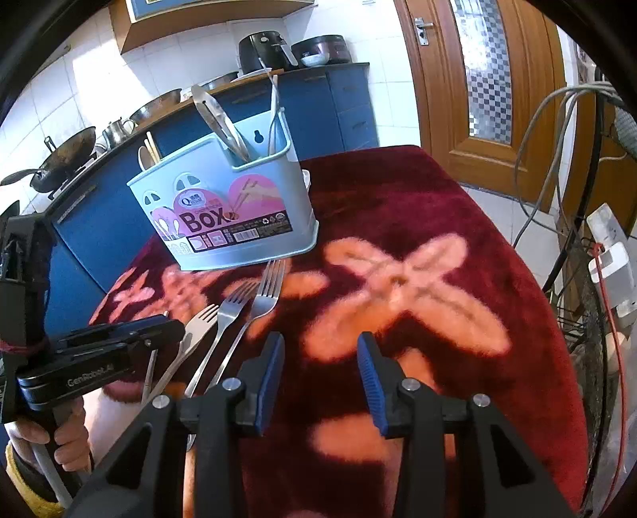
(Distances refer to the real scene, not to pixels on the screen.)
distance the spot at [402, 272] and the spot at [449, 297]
47 millimeters
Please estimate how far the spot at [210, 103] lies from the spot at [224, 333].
234 millimeters
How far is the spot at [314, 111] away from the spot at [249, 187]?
989 millimeters
